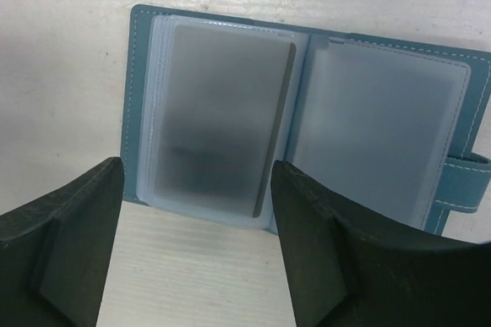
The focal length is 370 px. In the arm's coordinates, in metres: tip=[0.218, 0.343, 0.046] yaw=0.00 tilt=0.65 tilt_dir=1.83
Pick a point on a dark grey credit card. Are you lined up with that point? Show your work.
Dark grey credit card: pixel (220, 116)
Where the gripper would land if it went straight down: (207, 148)
Error right in the picture ≈ 0.006 m
Error up in the picture ≈ 0.016 m
Picture right, in the arm's axes = (cos(yaw), sin(yaw)) = (cos(0.00), sin(0.00)) = (1.000, 0.000)
Picture up, in the arm's axes = (-sin(yaw), cos(yaw)) = (0.000, 1.000)
Move = error right × picture right + error up × picture up = 0.006 × (1.000, 0.000) + 0.016 × (0.000, 1.000) = (0.006, 0.016) m
Target = tip + move = (0.218, 0.343) + (0.006, 0.016) = (0.224, 0.359) m
Distance to move = √(0.006² + 0.016²) = 0.017 m
Lined up (within 0.02 m)? 0.017 < 0.02, so yes
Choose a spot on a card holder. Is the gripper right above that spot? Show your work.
Card holder: pixel (389, 121)
Where the gripper would land if it went straight down: (207, 148)
Error right in the picture ≈ 0.075 m
Error up in the picture ≈ 0.021 m
Picture right, in the arm's axes = (cos(yaw), sin(yaw)) = (cos(0.00), sin(0.00)) = (1.000, 0.000)
Picture up, in the arm's axes = (-sin(yaw), cos(yaw)) = (0.000, 1.000)
Move = error right × picture right + error up × picture up = 0.075 × (1.000, 0.000) + 0.021 × (0.000, 1.000) = (0.075, 0.021) m
Target = tip + move = (0.218, 0.343) + (0.075, 0.021) = (0.293, 0.364) m
Distance to move = √(0.075² + 0.021²) = 0.078 m
Lined up (within 0.02 m)? 0.078 ≥ 0.02, so no
